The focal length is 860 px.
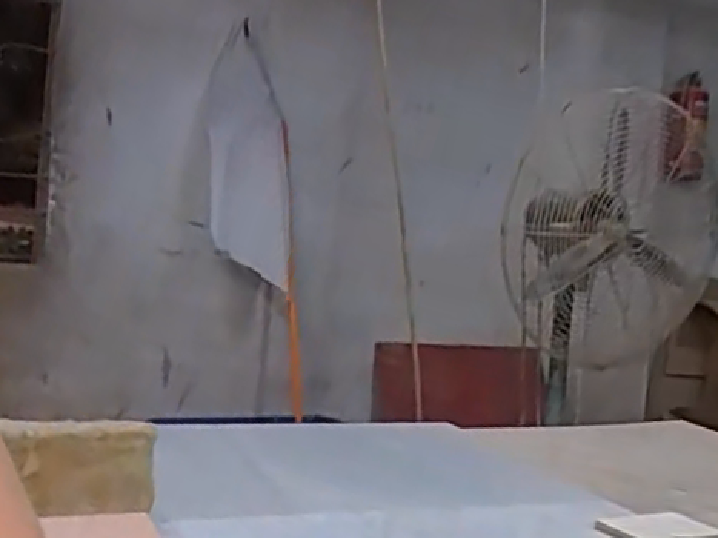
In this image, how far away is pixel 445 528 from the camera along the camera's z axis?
0.911 m

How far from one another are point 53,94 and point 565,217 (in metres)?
1.662

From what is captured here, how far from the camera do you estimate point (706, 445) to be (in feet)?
4.985

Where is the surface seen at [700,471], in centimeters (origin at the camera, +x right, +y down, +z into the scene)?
(52.8, 31.3, 136.8)

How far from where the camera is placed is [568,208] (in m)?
1.776

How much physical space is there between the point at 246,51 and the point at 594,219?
5.030 ft

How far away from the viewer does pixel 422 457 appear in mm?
1242

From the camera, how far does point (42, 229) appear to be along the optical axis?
106.22 inches

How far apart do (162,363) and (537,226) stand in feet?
4.975

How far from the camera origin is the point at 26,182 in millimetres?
2671

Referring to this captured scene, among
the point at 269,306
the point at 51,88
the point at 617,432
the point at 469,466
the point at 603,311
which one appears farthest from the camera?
the point at 269,306

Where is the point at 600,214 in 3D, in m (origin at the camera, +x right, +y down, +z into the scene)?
(0.478, -0.109, 1.731)

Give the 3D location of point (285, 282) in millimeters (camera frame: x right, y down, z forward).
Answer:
(-255, 45, 2972)

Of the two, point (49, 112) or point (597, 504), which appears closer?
point (597, 504)

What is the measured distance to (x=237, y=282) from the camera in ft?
9.622

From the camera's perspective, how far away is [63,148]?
2705 mm

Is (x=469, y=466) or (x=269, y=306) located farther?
(x=269, y=306)

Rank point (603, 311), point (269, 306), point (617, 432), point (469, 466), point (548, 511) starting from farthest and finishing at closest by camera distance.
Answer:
point (269, 306)
point (603, 311)
point (617, 432)
point (469, 466)
point (548, 511)

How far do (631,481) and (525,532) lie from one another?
12.90 inches

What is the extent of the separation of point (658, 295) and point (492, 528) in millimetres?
1029

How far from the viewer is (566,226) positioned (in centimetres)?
172.7

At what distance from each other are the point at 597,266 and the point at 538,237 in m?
0.132
